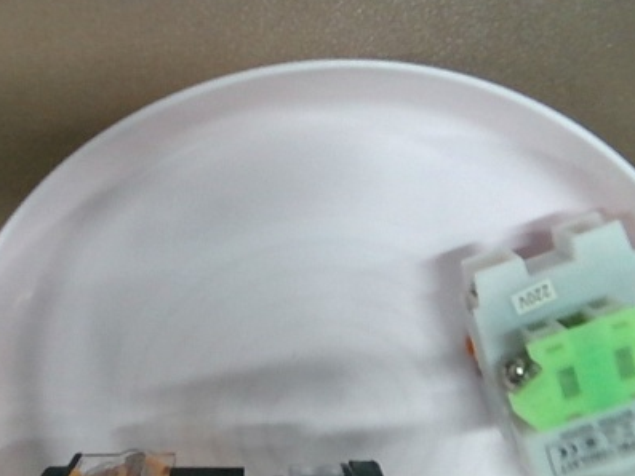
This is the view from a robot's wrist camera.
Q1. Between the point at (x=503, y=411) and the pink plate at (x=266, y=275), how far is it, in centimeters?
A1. approximately 6.2 cm

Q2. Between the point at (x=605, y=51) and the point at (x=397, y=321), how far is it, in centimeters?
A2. approximately 7.7 cm

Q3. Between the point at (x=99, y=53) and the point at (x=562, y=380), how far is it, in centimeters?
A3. approximately 12.2 cm

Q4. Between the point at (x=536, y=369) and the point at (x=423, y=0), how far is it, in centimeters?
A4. approximately 8.3 cm

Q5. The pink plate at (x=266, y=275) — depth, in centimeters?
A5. approximately 14.9 cm

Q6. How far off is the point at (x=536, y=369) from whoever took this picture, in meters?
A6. approximately 0.131 m

